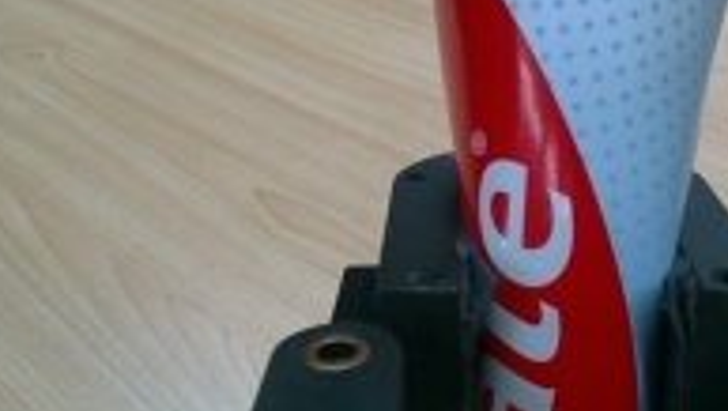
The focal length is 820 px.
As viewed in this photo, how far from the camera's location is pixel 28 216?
349mm

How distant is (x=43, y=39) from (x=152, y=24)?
54mm

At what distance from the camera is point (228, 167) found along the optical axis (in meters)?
0.349

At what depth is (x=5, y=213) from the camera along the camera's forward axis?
35.2cm

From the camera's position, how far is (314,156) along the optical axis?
346 mm

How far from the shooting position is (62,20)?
0.437 metres

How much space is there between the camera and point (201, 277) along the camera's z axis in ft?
1.032

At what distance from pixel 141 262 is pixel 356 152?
9.3cm

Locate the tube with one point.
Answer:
[571,152]

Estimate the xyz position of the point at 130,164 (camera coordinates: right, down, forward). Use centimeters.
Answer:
(-9.6, -1.8, 35.9)

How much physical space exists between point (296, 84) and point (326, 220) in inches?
3.26

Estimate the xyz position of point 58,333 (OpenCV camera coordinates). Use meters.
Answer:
(-0.106, 0.045, 0.309)

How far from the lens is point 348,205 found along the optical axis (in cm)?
32.6

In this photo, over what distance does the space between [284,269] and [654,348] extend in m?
0.241

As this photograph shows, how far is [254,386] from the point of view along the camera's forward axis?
0.281m
